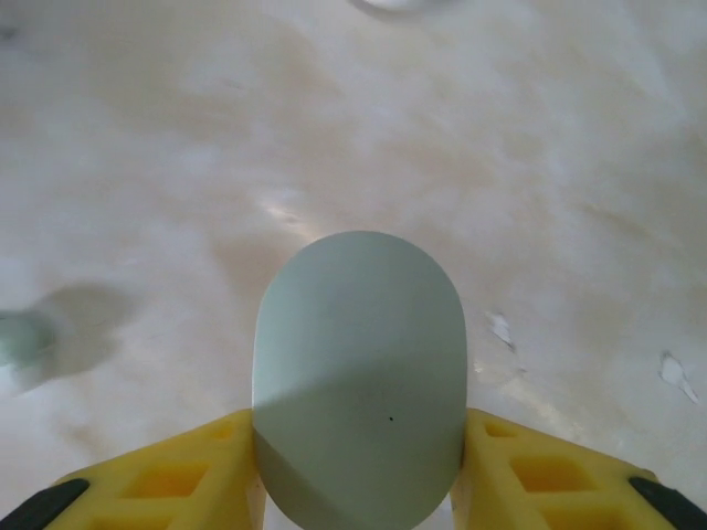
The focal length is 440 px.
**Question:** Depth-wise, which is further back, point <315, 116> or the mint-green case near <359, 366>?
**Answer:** point <315, 116>

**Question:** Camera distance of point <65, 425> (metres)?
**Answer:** 0.139

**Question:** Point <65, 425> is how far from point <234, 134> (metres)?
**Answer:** 0.109

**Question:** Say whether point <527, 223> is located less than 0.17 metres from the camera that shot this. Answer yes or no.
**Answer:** Yes.

